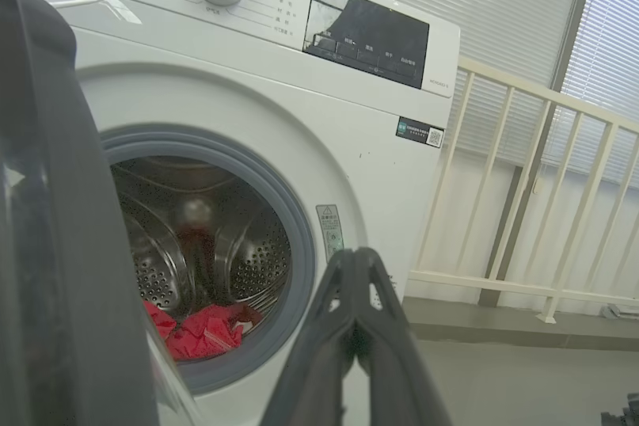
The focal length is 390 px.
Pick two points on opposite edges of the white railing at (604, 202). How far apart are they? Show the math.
Physical span ≈ 90.1 cm
Edge pixels: (574, 300), (631, 119)
Span in the image = √((631 − 574)² + (300 − 119)²) = 190 px
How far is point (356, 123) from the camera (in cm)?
45.7
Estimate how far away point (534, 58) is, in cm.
171.2
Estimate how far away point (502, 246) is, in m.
1.79
